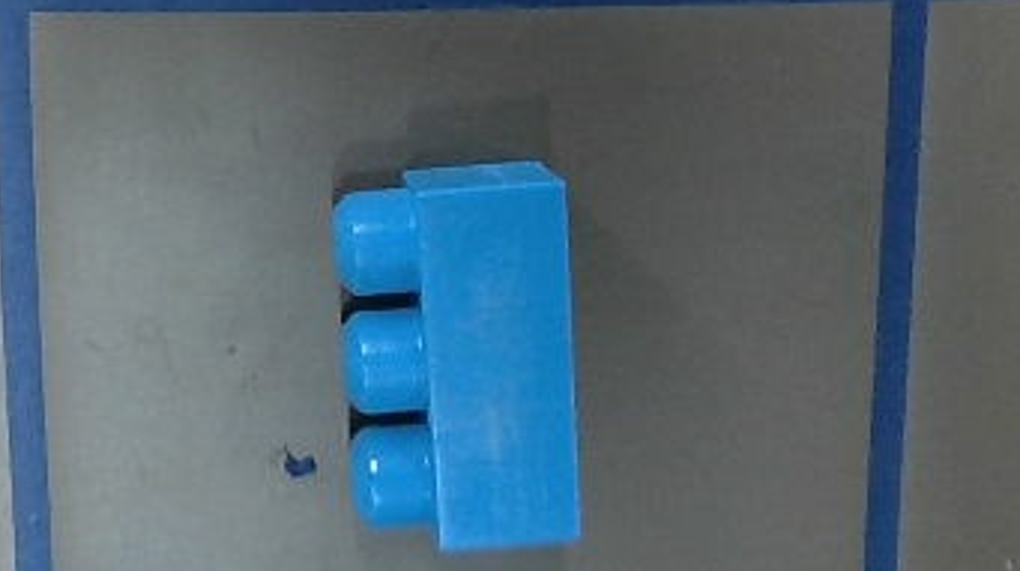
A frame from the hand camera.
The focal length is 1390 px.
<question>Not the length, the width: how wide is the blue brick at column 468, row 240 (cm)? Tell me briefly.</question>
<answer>To fit around the blue brick at column 468, row 240, the fingers should spread 5.6 cm.</answer>
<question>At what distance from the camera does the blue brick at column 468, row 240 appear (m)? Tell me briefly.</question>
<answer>In camera coordinates, the blue brick at column 468, row 240 has a depth of 0.338 m.</answer>
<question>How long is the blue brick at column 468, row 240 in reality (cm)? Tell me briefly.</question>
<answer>The actual length of the blue brick at column 468, row 240 is close to 9.8 cm.</answer>
